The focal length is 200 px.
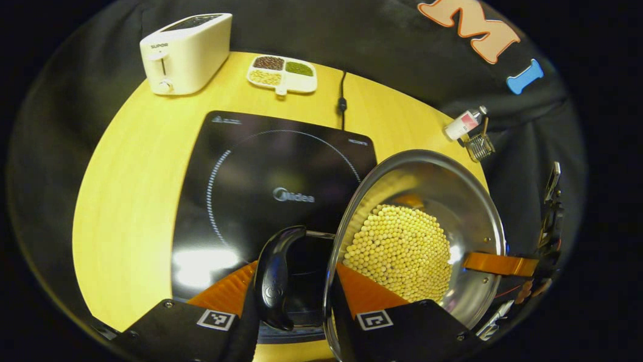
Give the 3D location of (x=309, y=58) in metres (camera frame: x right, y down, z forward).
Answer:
(-0.021, -0.368, 0.418)

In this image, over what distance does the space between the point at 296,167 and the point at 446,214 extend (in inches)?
8.49

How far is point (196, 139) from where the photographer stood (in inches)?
7.95

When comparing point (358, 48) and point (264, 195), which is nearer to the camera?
point (264, 195)

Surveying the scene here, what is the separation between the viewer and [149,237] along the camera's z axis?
165mm

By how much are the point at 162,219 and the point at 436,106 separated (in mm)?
835

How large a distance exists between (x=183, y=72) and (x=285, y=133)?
0.729 feet

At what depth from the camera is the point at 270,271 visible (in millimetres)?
100

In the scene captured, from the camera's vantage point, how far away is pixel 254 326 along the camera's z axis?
0.209ft

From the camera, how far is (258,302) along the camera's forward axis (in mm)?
86

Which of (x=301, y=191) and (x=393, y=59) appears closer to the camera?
(x=301, y=191)

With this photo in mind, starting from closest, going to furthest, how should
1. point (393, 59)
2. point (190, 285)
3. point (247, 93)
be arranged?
point (190, 285), point (247, 93), point (393, 59)

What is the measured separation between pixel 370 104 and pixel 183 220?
462mm

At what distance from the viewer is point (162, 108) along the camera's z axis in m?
0.242

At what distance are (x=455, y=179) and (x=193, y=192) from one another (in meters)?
0.307

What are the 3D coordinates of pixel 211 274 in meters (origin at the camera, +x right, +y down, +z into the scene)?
(-0.109, 0.109, 0.153)

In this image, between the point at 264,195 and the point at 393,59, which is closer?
the point at 264,195

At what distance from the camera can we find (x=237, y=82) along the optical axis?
1.060ft

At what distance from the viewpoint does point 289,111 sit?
0.334 meters

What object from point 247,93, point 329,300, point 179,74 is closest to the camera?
point 329,300

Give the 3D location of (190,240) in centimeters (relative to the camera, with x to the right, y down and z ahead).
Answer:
(-13.4, 7.1, 15.9)

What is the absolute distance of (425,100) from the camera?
0.559 metres

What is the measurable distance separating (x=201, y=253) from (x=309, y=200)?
0.140 meters
